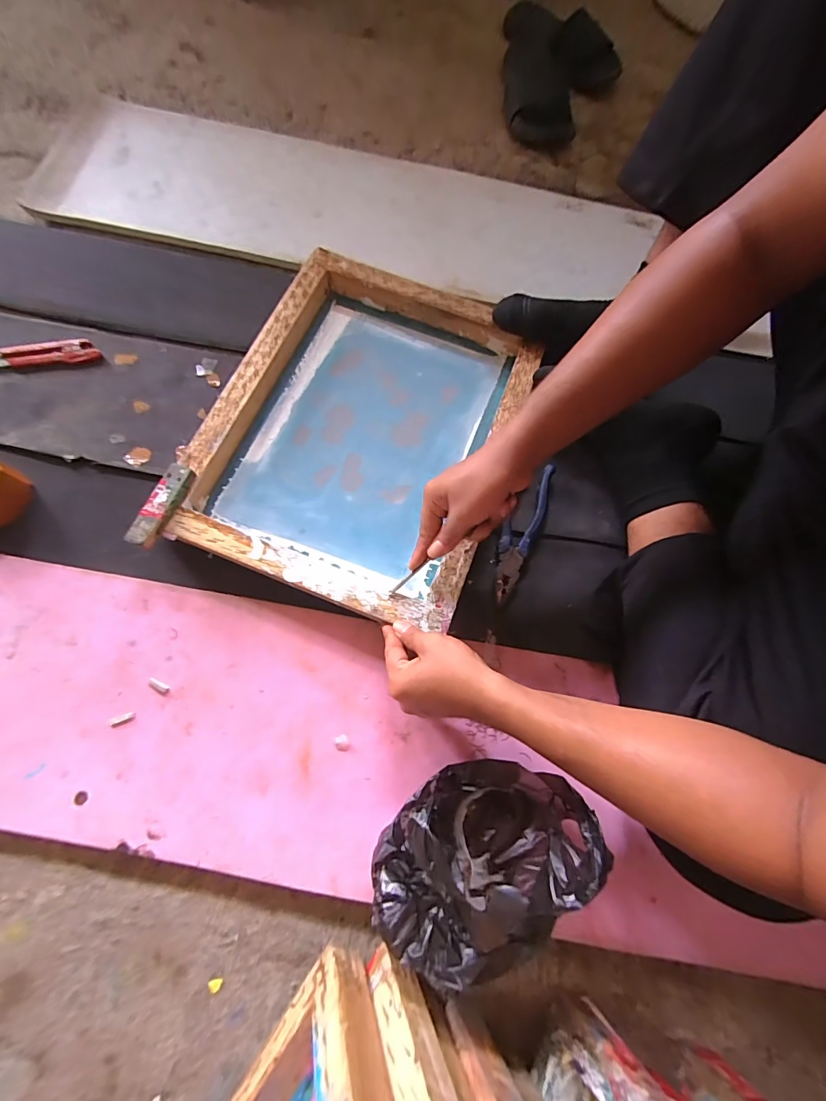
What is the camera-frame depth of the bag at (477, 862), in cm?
37.8
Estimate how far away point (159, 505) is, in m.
0.470
